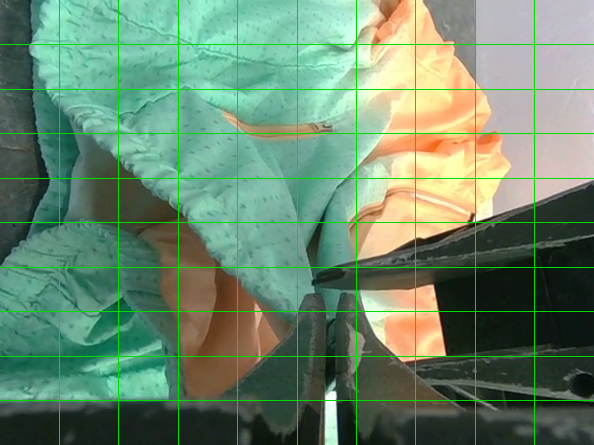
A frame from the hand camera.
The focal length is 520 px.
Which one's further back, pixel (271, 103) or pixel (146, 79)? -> pixel (271, 103)
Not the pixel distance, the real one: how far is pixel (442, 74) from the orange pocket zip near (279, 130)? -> roughly 12.3 inches
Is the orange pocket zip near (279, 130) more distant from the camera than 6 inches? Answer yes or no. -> yes
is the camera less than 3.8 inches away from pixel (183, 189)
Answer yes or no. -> no
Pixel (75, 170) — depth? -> roughly 9.6 inches
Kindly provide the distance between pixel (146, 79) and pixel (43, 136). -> roughly 2.4 inches
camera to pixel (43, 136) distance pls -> roughly 9.5 inches
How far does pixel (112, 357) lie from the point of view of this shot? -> roughly 9.6 inches
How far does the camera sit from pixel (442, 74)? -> roughly 23.0 inches
